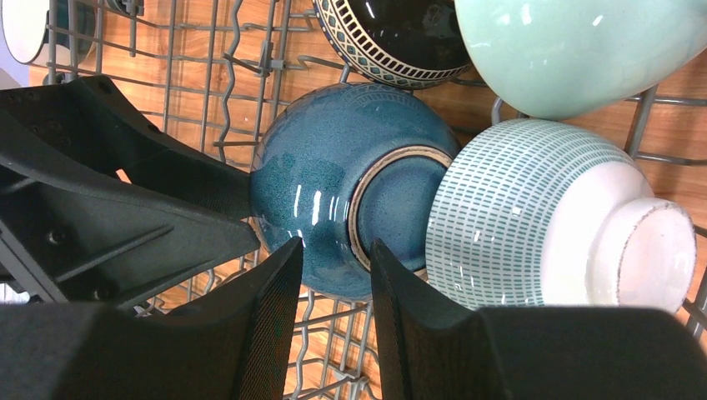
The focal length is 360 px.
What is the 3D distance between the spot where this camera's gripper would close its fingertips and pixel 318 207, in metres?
0.018

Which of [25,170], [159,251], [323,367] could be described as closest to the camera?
[25,170]

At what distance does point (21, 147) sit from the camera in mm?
133

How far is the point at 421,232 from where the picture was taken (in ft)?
0.515

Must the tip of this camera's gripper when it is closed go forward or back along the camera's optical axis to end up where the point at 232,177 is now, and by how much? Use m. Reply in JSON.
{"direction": "forward", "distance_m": 0.046}

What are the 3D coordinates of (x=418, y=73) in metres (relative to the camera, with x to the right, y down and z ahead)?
(0.035, -0.062, 0.180)

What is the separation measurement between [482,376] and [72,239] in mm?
178

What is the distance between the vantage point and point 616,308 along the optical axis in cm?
3.4

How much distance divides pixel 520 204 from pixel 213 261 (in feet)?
0.423

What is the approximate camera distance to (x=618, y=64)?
131mm

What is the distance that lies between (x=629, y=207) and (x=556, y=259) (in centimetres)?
2.9

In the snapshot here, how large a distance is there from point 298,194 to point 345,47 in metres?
0.081

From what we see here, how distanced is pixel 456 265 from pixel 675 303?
75mm

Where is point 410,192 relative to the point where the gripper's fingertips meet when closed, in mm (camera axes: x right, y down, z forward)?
(32, -22, 4)

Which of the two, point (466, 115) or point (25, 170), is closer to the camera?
point (25, 170)

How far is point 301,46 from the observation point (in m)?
0.287

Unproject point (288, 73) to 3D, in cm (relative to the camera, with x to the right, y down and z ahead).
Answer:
(-5.1, -10.3, 29.7)

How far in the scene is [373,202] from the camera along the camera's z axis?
15.0 cm

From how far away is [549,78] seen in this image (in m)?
0.143

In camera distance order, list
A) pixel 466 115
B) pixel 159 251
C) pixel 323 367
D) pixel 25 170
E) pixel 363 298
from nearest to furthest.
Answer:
pixel 25 170 → pixel 159 251 → pixel 363 298 → pixel 466 115 → pixel 323 367

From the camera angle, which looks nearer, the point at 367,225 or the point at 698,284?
the point at 367,225

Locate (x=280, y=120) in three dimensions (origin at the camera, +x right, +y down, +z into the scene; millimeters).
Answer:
(-35, -39, 180)

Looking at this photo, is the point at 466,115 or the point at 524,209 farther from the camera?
the point at 466,115

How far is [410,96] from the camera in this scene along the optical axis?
0.179 metres

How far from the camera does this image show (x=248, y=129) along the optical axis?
1.066 ft

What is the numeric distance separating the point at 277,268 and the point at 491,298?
0.284ft

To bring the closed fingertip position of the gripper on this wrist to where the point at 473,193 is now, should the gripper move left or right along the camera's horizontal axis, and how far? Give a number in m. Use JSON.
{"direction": "right", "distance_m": 0.055}
